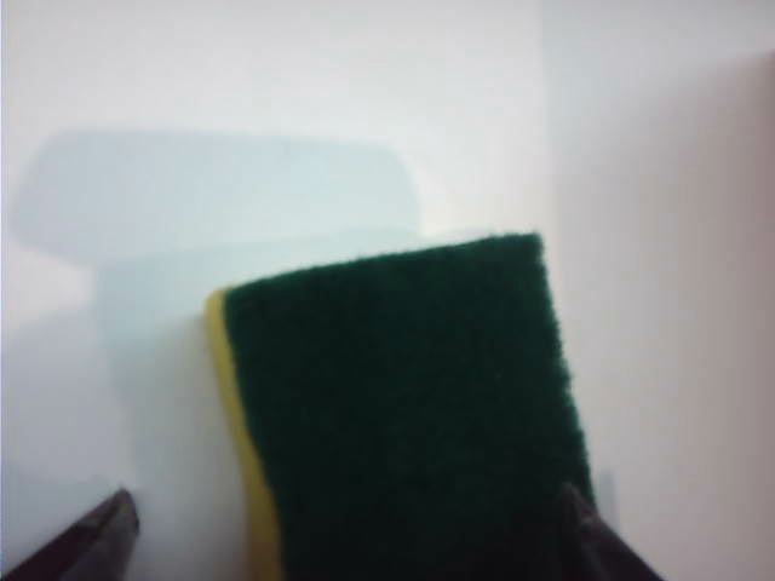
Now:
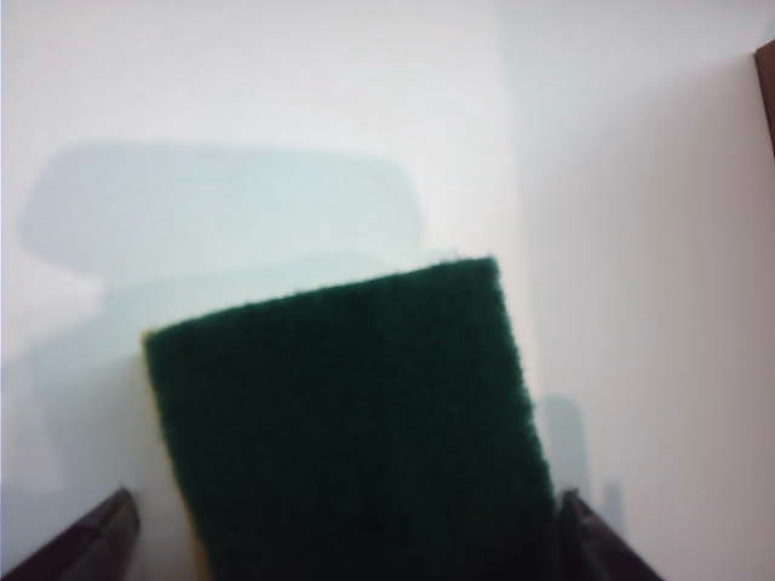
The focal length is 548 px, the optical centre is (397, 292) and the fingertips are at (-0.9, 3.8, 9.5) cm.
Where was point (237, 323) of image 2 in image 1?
[306, 284]
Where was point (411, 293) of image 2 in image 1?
[461, 264]
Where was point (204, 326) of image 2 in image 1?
[275, 285]
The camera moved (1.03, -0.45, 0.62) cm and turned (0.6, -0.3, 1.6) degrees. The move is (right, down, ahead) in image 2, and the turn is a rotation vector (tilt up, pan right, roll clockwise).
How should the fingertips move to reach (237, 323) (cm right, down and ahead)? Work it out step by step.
Match in image 1: (306, 284)
Lens distortion: small
Corrected for the turn = (306, 284) rotated by (-0.6, 0.3, -1.6) degrees = (309, 292)
Disparity in x = 309 - 237 = 72 px
Pixels from centre = 309 - 397 = -88 px
Depth = (focal length × move right - pixels from centre × move ahead) / disparity = (548 × 1.03 - (-88) × 0.62) / 72 = (564.44 - (-54.56)) / 72 = 619 / 72 = 8.6 cm
Right of the camera = (x - centre x) × depth / focal length = (237 - 397) × 8.6 / 548 = -2.5 cm
Down from the camera = (y - centre y) × depth / focal length = (323 - 292) × 8.6 / 548 = 0.5 cm
Offset = (right, down, depth) - fingertips = (-2.5, 0.5, 8.6) - (-0.9, 3.8, 9.5) = (-1.6, -3.3, -0.9) cm
Is that point where the fingertips would close? no
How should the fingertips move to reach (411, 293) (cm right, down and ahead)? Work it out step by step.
Match in image 1: (461, 264)
Lens distortion: small
Corrected for the turn = (461, 264) rotated by (-0.6, 0.3, -1.6) degrees = (463, 268)
Disparity in x = 463 - 411 = 52 px
Pixels from centre = 463 - 397 = 66 px
Depth = (focal length × move right - pixels from centre × move ahead) / disparity = (548 × 1.03 - 66 × 0.62) / 52 = (564.44 - 40.92) / 52 = 523.52 / 52 = 10.1 cm
Right of the camera = (x - centre x) × depth / focal length = (411 - 397) × 10.1 / 548 = 0.3 cm
Down from the camera = (y - centre y) × depth / focal length = (293 - 292) × 10.1 / 548 = 0.0 cm
Offset = (right, down, depth) - fingertips = (0.3, 0.0, 10.1) - (-0.9, 3.8, 9.5) = (1.2, -3.8, 0.6) cm
Is that point where the fingertips would close? no
